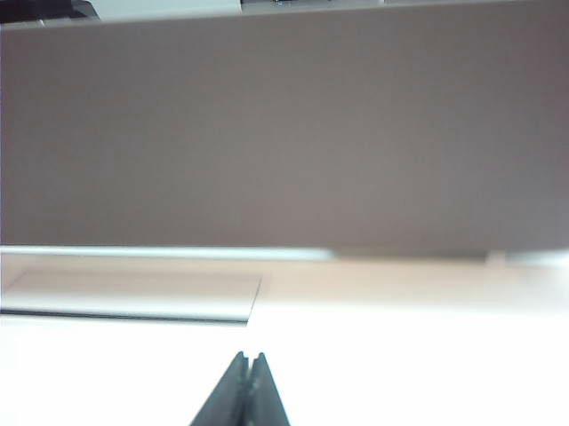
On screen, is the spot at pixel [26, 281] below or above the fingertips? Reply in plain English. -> In the shot, the spot at pixel [26, 281] is above the fingertips.
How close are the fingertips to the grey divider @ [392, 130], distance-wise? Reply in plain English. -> The distance separating the grey divider @ [392, 130] from the fingertips is 41.8 centimeters.
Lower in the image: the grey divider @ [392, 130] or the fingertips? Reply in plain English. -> In the image, the fingertips appear lower than the grey divider @ [392, 130].
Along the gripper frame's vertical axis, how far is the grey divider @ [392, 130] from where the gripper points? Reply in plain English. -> The up/down move of the end effector in its own frame that lines it up with the grey divider @ [392, 130] is 8.4 centimeters down.
